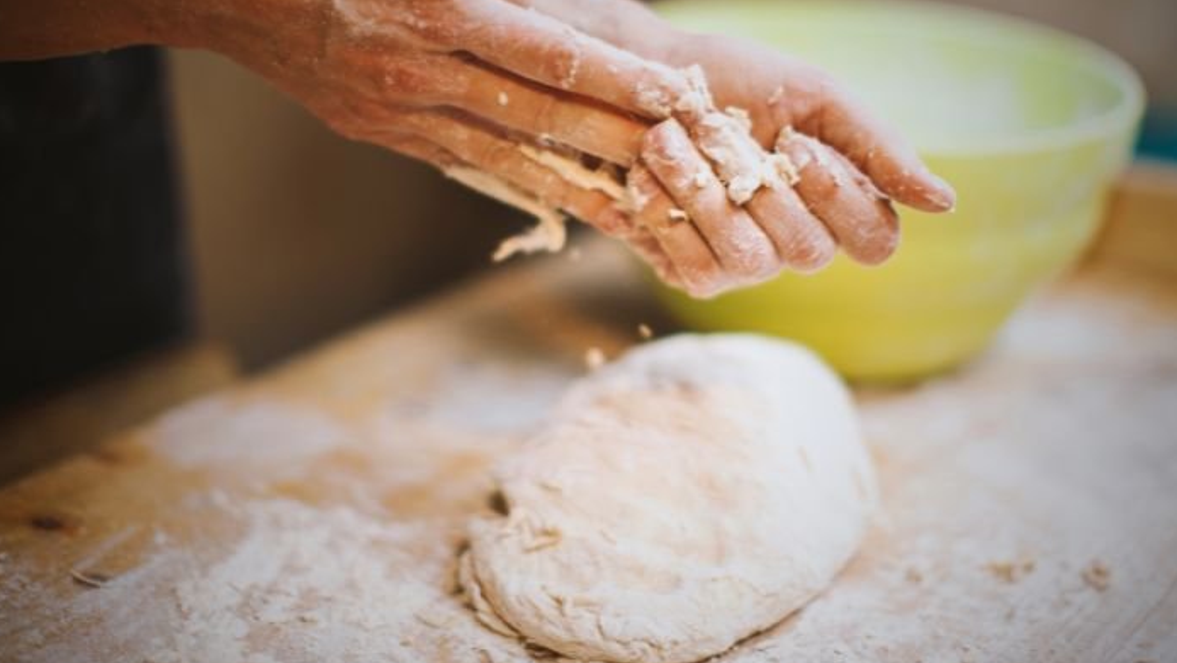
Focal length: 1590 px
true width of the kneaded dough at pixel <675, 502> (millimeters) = 179
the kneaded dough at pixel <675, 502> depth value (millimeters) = 669
